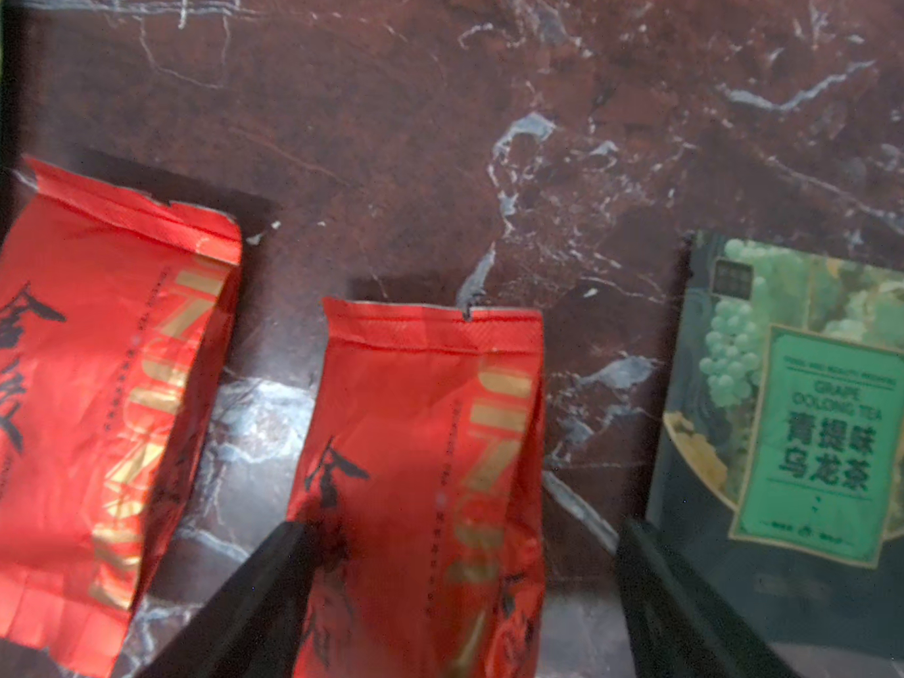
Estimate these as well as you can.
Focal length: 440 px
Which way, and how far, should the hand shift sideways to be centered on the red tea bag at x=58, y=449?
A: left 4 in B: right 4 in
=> A
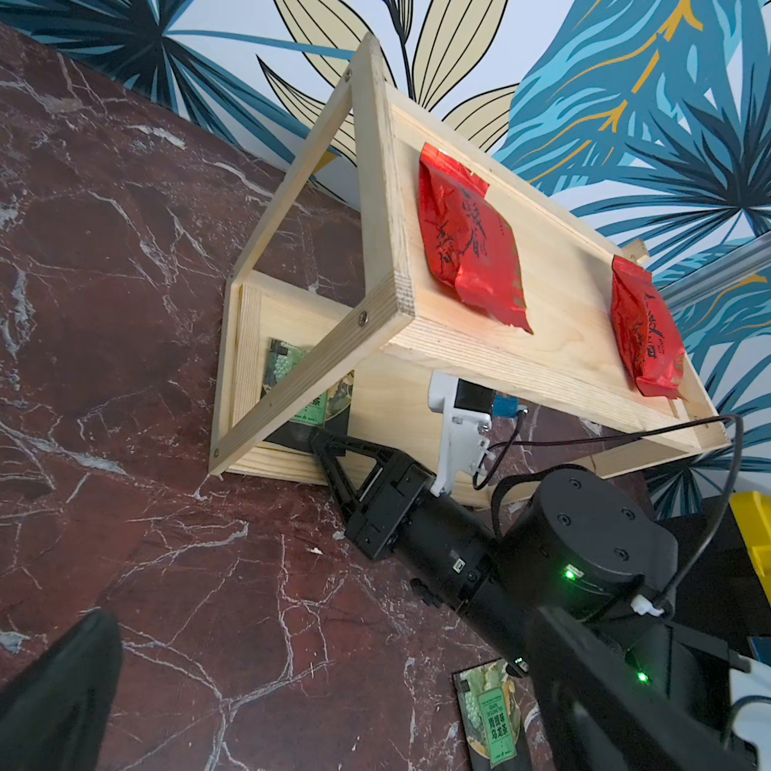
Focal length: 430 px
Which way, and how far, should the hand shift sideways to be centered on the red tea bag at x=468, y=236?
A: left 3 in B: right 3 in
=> B
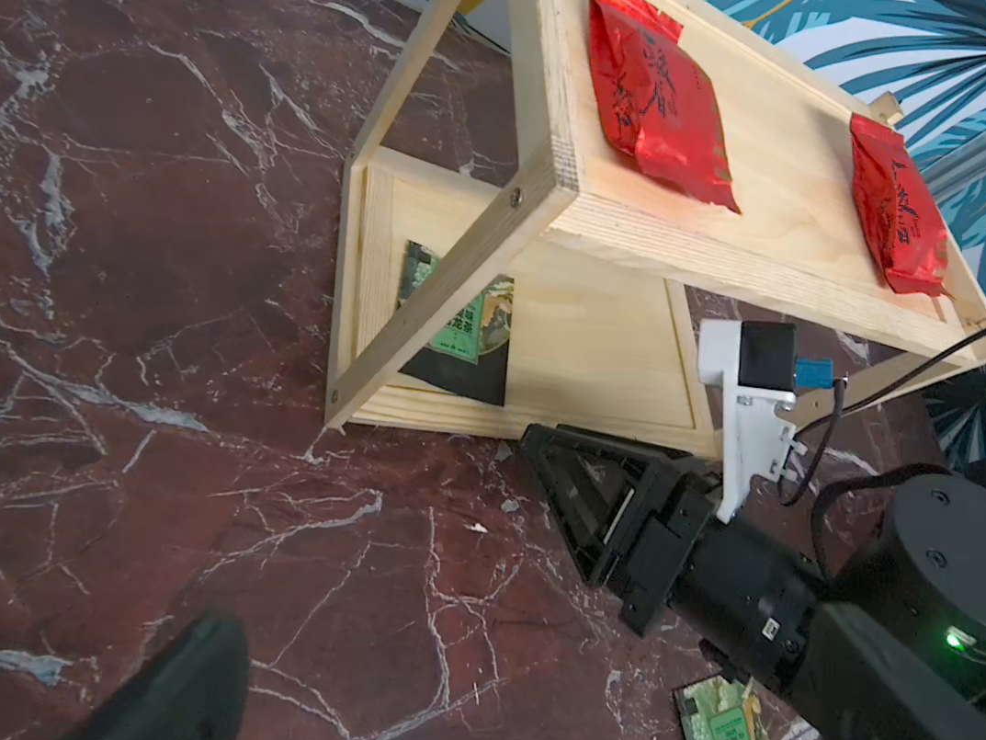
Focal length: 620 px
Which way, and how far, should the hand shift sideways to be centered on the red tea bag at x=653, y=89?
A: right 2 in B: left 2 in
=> A
